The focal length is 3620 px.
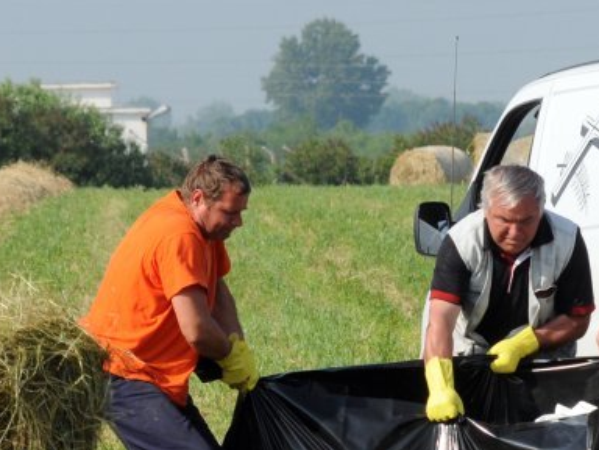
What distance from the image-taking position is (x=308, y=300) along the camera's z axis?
35912 millimetres

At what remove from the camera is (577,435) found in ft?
43.7

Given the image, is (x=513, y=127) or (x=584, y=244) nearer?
(x=584, y=244)

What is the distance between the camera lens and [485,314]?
14.2 m

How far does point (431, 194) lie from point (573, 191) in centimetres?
4713

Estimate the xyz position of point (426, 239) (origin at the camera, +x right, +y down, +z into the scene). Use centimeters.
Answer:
(60, 7, 1724)

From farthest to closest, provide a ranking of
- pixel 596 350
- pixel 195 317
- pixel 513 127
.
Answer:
pixel 513 127 → pixel 596 350 → pixel 195 317

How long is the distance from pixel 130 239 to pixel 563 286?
1.77 metres

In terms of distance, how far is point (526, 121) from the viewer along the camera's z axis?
1841 centimetres

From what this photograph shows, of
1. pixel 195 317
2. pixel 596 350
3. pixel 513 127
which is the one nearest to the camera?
pixel 195 317

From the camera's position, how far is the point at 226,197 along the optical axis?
42.9 feet

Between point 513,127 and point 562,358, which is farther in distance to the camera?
point 513,127

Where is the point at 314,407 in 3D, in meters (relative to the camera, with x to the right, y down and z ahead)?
(0.06, 0.70, 13.86)

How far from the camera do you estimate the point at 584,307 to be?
46.4 feet

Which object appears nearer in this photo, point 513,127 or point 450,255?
point 450,255

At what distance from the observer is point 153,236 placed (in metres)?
13.2

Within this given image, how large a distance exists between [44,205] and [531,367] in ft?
172

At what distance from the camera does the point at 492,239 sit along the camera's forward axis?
14032 mm

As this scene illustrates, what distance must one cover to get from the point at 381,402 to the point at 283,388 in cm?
40

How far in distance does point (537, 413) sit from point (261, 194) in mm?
53741

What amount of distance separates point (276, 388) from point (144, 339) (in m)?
0.85

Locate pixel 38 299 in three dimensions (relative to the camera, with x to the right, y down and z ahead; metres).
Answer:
(-0.90, 0.25, 12.44)

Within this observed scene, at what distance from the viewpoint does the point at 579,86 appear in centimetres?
1704
